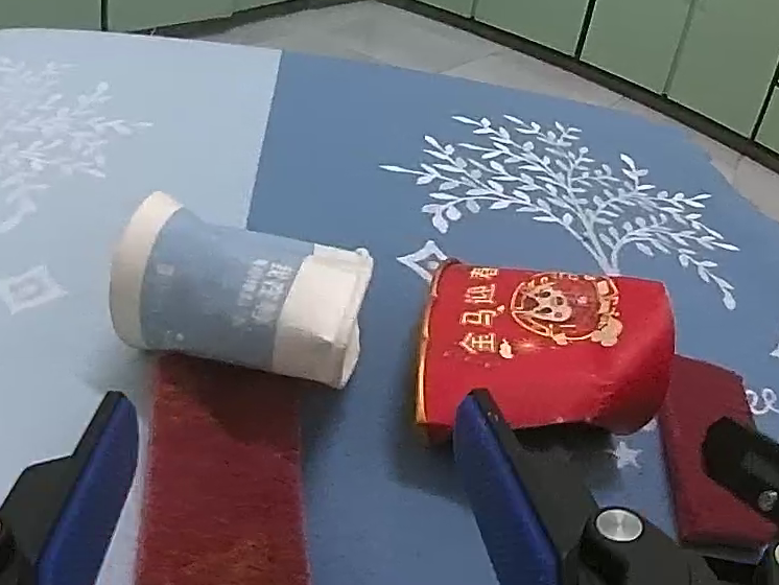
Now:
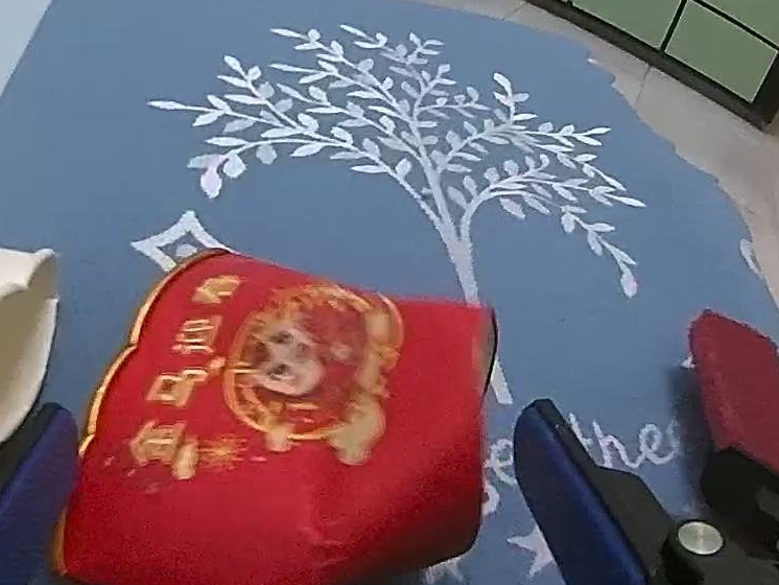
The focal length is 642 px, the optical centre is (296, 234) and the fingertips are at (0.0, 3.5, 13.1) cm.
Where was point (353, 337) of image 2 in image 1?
[588, 292]
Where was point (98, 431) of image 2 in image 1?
[431, 341]
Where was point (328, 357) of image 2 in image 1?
[574, 303]
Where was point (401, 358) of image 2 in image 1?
[620, 301]
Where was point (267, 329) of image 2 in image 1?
[532, 290]
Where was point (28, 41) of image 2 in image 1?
[268, 113]
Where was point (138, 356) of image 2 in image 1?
[441, 305]
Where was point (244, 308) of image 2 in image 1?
[510, 280]
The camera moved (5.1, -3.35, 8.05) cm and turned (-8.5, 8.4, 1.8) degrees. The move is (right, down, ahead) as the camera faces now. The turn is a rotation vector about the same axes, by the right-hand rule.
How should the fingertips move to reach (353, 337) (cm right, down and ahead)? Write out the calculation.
In image 1: (588, 292)
Lens distortion: noticeable, but triangulation still works here
Corrected for the turn = (588, 292) rotated by (8.5, -8.4, -1.8) degrees = (480, 189)
Parallax in y = 189 - 337 = -148 px
Pixels from centre = 189 - 234 = -45 px
Depth = (focal length · move down - pixels from centre · move ahead) / parallax = (642 · (-3.35) - (-45) · 8.05) / (-148) = (-2150.7 - (-362.25)) / (-148) = -1788.45 / (-148) = 12.1 cm
Right of the camera = (x - centre x) · depth / focal length = (353 - 296) · 12.1 / 642 = 1.1 cm
Down from the camera = (y - centre y) · depth / focal length = (337 - 234) · 12.1 / 642 = 1.9 cm
Offset = (right, down, depth) - fingertips = (1.1, 1.9, 12.1) - (0.0, 3.5, 13.1) = (1.1, -1.6, -1.0) cm
Between the fingers? maybe
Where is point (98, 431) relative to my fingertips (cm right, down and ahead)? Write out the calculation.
In image 1: (431, 341)
Lens distortion: too large to triangulate
Estimated depth ≈ 11.5 cm
Right of the camera ≈ -3.8 cm
Down from the camera ≈ 3.8 cm
Offset = (right, down, depth) - fingertips = (-3.8, 3.8, 11.5) - (0.0, 3.5, 13.1) = (-3.8, 0.3, -1.6) cm
Between the fingers? maybe
